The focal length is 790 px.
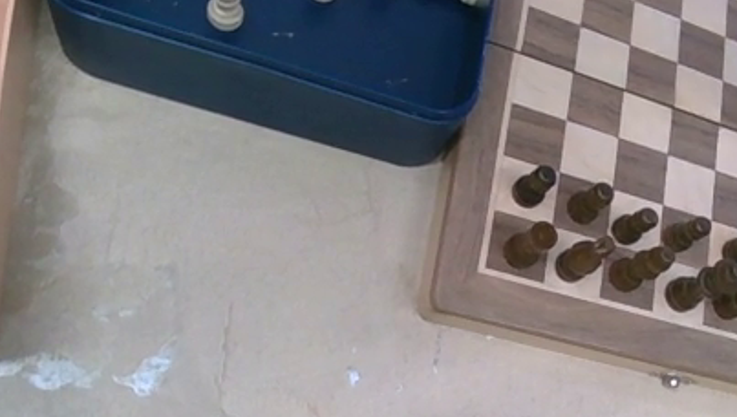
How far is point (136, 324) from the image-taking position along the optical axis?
35.7 centimetres

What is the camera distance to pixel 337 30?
1.383ft

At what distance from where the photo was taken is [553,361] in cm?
38.9

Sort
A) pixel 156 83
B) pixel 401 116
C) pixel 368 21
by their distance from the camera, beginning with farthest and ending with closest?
pixel 368 21 > pixel 156 83 > pixel 401 116

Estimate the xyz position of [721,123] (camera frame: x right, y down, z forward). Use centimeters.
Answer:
(20.0, -5.0, 42.8)

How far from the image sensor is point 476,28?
0.413m

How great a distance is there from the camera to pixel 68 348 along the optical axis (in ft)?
1.146

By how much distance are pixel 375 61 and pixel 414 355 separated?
15.2 centimetres

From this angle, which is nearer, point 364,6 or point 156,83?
point 156,83

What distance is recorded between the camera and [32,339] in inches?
13.70

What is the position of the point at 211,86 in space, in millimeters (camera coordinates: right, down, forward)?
(-67, -52, 372)

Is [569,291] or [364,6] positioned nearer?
[569,291]

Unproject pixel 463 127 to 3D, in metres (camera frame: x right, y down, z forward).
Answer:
(0.048, -0.040, 0.394)

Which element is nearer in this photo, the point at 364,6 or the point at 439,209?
the point at 439,209

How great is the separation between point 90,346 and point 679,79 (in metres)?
0.329

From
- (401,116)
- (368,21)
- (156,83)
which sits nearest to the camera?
(401,116)

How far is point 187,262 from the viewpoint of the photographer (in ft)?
1.216

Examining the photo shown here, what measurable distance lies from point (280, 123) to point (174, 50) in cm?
6.1

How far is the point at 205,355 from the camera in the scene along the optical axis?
35.8cm

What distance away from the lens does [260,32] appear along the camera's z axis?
0.413 metres

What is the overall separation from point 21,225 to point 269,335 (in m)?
0.112

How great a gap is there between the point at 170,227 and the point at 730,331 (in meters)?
0.283

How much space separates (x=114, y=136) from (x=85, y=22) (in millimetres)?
55
